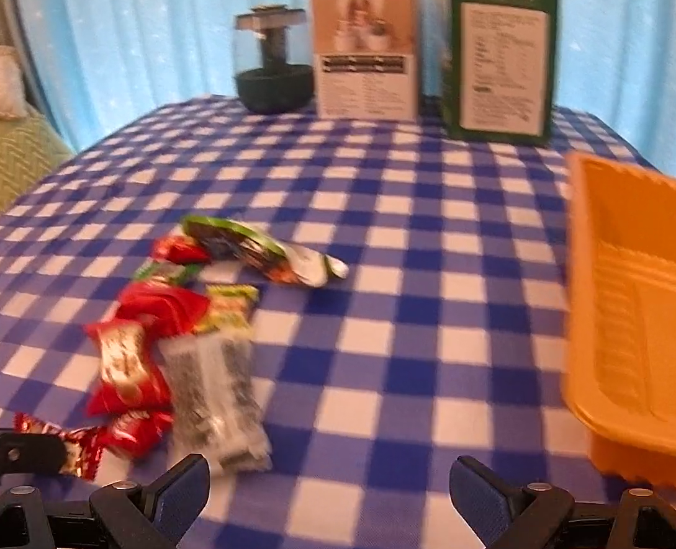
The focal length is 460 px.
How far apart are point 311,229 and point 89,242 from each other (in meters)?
0.204

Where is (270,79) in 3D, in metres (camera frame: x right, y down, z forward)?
(-0.093, -0.282, 0.619)

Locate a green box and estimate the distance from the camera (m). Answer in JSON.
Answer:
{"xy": [504, 62], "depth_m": 0.454}

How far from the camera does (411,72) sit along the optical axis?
21.84 inches

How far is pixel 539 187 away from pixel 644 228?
118 mm

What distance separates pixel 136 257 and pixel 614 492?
1.180ft

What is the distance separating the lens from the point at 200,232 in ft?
1.022

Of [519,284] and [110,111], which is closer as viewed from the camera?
[519,284]

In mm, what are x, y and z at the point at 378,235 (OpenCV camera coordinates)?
(30, -30, 350)

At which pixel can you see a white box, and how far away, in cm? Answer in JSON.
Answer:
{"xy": [368, 62], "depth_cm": 56.0}

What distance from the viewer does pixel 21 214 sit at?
463mm

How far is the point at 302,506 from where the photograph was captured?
0.574 feet

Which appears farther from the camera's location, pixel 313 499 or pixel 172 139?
pixel 172 139

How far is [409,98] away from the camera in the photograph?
57.3 cm

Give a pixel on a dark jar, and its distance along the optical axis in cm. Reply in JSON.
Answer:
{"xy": [275, 71], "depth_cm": 65.2}

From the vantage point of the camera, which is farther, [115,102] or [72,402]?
[115,102]

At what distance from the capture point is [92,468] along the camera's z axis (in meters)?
0.187

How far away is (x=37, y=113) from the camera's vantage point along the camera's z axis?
119.4cm

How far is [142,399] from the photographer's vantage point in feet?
0.691

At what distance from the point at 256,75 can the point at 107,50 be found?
2.511 ft
